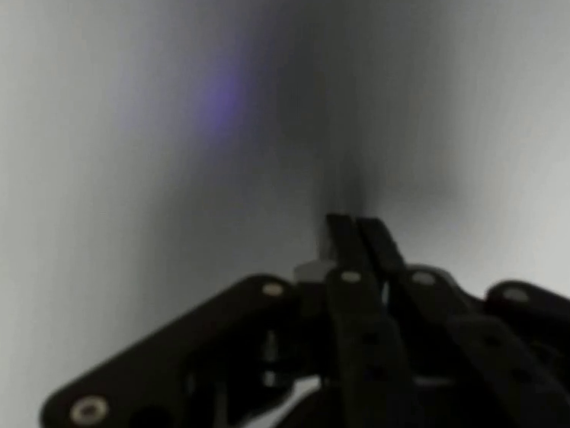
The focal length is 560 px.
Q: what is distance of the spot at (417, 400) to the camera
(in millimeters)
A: It's 86 mm away.
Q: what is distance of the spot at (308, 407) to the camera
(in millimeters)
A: It's 93 mm away.
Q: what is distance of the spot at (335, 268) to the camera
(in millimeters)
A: It's 138 mm away.
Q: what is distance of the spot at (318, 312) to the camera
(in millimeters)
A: It's 122 mm away.
